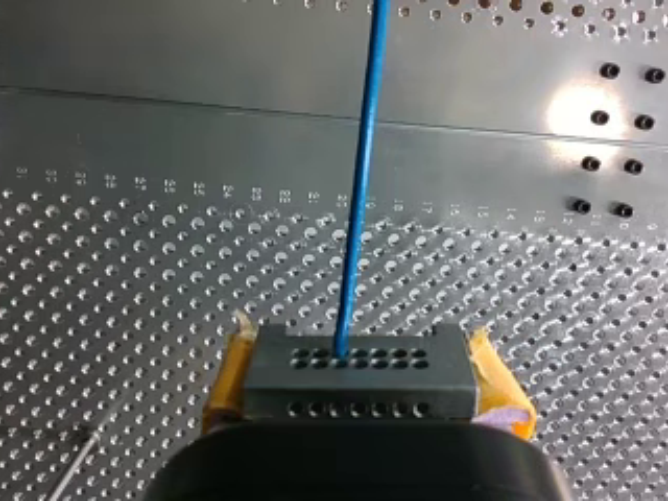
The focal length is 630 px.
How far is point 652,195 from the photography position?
0.436 m

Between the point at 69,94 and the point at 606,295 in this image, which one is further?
the point at 606,295

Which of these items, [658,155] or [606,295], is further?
[606,295]

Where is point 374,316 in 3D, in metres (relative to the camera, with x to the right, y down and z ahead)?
(0.030, 0.049, 0.464)

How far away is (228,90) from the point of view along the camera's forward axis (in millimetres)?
420

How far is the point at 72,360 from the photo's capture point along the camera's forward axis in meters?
0.477

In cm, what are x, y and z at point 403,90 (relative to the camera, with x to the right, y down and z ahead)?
(4.6, -10.6, 41.8)

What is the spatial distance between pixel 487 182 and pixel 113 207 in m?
0.260

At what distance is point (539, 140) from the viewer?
1.397 ft

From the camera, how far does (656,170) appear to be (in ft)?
1.413

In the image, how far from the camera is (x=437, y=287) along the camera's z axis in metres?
0.457

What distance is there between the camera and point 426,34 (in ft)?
1.338

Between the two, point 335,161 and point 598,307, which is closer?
point 335,161

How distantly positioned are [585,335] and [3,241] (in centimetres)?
42.8

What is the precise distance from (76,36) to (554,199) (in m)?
0.335

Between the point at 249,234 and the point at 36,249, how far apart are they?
0.152 metres

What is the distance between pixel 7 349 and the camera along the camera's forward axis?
0.475 metres

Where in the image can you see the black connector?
[358,374]
